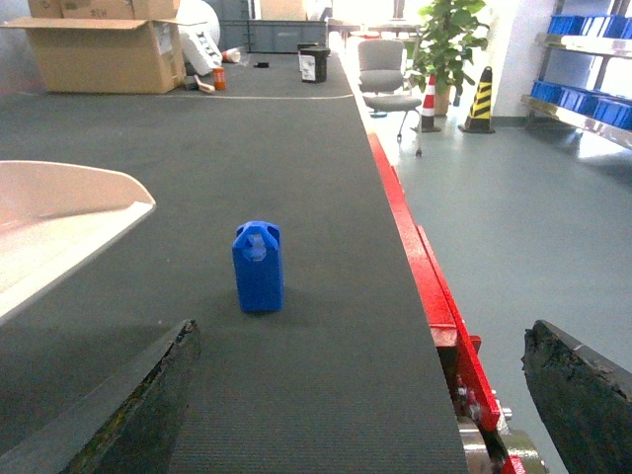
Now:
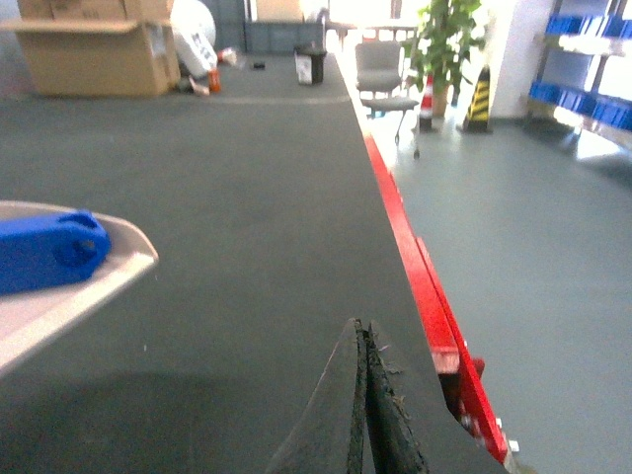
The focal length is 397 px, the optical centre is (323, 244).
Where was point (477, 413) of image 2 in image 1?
[473, 383]
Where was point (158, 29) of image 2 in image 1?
[165, 27]
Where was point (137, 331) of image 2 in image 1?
[152, 307]
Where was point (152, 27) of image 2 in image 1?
[159, 25]
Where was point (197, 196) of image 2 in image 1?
[205, 186]
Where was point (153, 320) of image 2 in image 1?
[166, 297]
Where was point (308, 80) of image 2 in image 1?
[312, 78]
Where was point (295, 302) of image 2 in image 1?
[301, 282]
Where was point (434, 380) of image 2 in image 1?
[432, 351]
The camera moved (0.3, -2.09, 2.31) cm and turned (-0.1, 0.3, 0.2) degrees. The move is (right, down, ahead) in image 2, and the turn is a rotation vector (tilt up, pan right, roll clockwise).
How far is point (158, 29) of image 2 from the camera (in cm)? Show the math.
Same point in image 1: (165, 27)
Lens distortion: small
With the camera's turn undone = (165, 27) rotated by (0.1, -0.3, -0.2) degrees = (162, 26)
Parallax in x = 162 - 158 = 4 px, too small to triangulate
Depth by eye ≈ 144.8 cm
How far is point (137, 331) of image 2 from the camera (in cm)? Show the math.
Same point in image 1: (152, 307)
Lens distortion: small
With the camera's turn undone = (152, 307) rotated by (0.1, -0.3, -0.2) degrees = (150, 307)
Parallax in y = 307 - 331 = -24 px
Pixels from centre = 307 - 244 = 63 px
Depth = (focal length × move down - pixels from centre × move ahead) / parallax = (397 × (-2.09) - 63 × 2.31) / (-24) = (-829.73 - 145.53) / (-24) = -975.26 / (-24) = 40.6 cm
